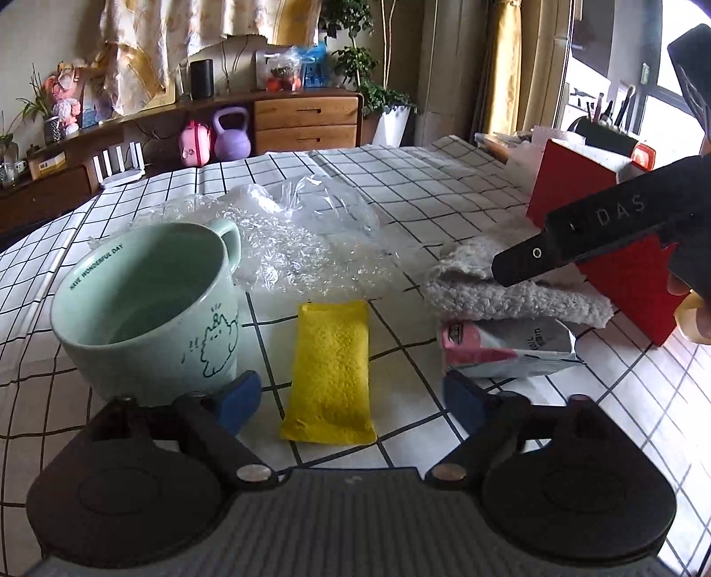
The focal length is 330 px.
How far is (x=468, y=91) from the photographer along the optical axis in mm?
1410

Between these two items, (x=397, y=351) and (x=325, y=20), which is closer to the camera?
(x=397, y=351)

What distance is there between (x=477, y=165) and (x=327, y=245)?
354 millimetres

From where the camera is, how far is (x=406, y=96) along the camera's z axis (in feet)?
4.841

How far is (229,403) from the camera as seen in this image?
0.347 ft

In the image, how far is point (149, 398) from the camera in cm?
10.6

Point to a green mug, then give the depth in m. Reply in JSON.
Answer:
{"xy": [147, 306], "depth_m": 0.158}

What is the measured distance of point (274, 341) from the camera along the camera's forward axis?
0.188 meters

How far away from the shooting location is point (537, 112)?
1347 millimetres

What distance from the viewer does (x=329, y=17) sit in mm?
1177

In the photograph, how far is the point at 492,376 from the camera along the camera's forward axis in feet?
0.557

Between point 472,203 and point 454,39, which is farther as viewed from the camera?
point 454,39

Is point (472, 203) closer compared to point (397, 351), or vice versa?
point (397, 351)

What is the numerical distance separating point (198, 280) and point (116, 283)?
0.155ft

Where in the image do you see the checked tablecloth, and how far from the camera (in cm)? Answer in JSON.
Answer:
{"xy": [400, 178], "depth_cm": 40.8}

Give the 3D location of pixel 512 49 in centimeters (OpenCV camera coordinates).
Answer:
(77.4, -119.2, 114.1)

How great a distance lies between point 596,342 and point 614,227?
0.154 meters

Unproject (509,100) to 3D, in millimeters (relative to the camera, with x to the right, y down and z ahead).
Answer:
(772, -962, 1308)

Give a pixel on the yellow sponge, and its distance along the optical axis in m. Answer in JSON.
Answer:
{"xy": [331, 369], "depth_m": 0.154}

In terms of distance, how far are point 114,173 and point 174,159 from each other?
0.330 m

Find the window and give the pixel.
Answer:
(667, 102)
